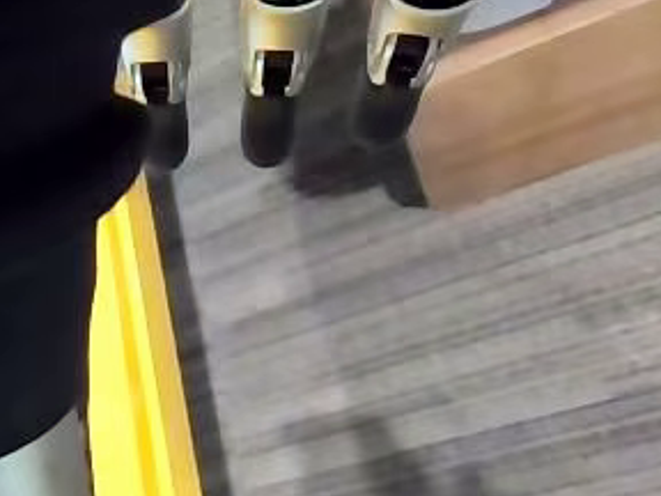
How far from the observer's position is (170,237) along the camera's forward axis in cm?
69.8

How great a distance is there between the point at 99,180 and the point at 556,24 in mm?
450

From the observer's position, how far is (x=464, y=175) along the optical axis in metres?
0.59

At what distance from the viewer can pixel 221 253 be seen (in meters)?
0.68

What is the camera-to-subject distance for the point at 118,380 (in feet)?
1.44

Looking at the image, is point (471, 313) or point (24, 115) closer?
point (24, 115)

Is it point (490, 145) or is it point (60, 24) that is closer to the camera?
point (60, 24)

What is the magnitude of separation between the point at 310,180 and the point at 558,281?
0.751 ft

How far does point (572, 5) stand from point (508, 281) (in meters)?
0.23

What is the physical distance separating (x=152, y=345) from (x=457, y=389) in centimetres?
26.1

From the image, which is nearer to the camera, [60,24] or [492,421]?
[60,24]

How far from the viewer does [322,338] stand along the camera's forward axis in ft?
2.06

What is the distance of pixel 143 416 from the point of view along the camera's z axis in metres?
0.43

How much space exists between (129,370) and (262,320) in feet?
0.71

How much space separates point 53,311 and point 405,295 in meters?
0.57

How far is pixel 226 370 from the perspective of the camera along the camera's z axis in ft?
2.09

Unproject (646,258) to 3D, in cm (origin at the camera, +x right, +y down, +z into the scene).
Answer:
(23.3, 1.1, 60.2)

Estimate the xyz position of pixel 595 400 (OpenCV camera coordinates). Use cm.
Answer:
(19.3, 11.6, 57.2)

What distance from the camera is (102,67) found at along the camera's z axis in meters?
0.06

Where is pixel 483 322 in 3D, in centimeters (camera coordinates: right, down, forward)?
(12.1, 6.2, 60.7)

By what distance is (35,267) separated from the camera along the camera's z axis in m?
0.06
